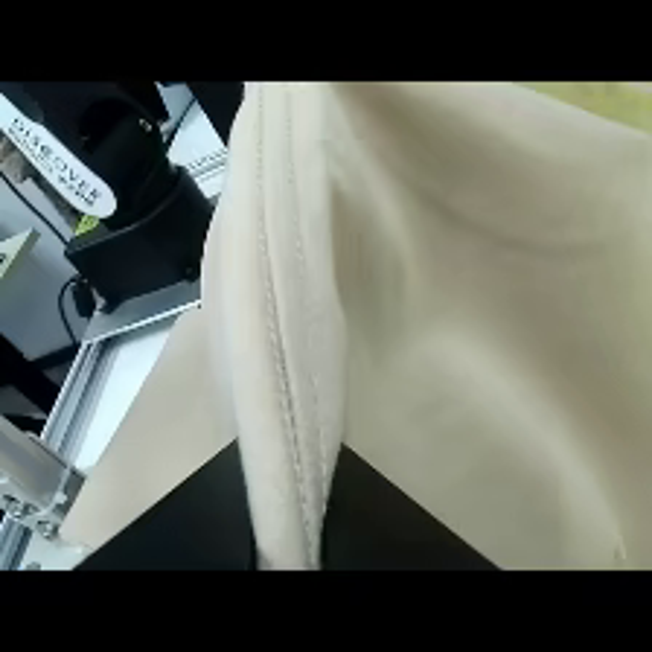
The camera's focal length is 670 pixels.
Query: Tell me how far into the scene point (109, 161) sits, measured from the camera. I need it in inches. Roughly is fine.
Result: ~23 in.
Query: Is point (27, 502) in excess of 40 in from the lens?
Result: Nope.
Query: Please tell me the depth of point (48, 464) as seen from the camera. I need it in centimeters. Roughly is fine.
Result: ~44 cm.
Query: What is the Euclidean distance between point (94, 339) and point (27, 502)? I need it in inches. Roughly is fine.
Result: ~11 in.
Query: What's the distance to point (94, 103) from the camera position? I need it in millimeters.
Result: ~587 mm.
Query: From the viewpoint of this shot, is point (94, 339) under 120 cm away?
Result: Yep.
